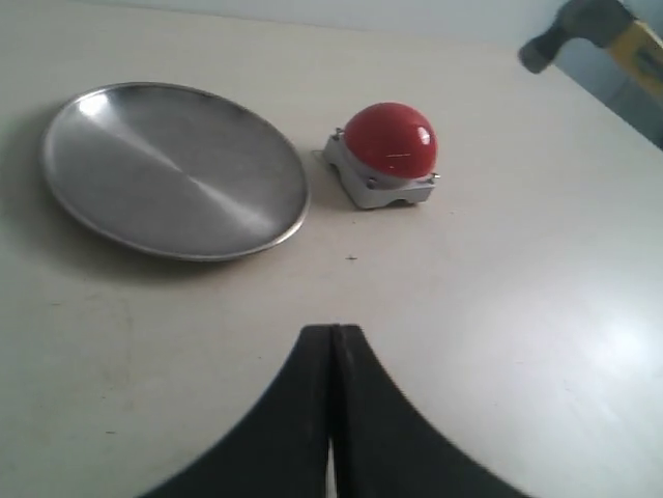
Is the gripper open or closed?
It looks closed.
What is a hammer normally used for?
It is normally used for driving in nails.
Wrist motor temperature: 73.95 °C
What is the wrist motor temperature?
73.95 °C
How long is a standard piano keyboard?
A standard 88-key piano keyboard is about 1.2 metres long.
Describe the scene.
A pale tabletop holds a round, shiny metal plate and a red dome-shaped button on a grey base. Part of a hammer is visible at the upper right. The dark gripper points in from the bottom of the view.
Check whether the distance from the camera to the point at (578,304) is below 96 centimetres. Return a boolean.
true
